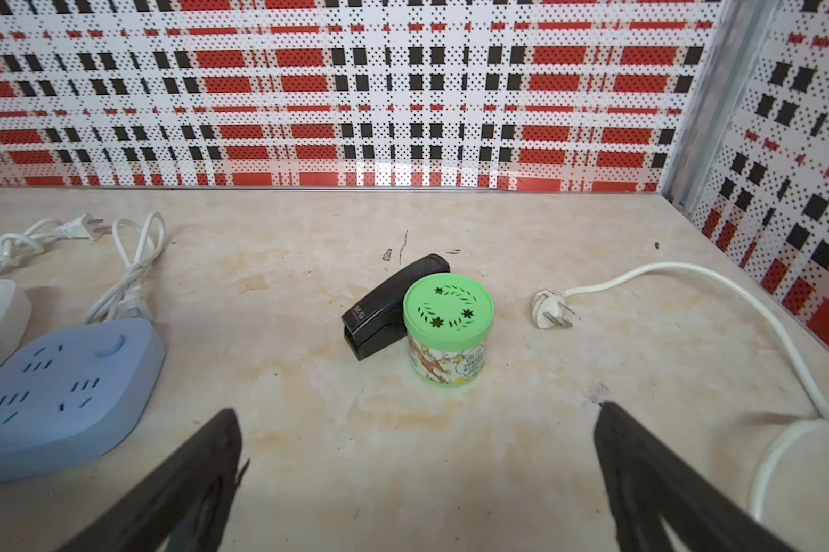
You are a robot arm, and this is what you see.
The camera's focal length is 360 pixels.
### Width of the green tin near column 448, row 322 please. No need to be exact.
60 mm

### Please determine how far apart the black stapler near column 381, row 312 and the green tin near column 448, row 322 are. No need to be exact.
58 mm

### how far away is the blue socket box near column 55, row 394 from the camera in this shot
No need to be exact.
241 mm

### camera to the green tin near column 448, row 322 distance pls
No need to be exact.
258 mm

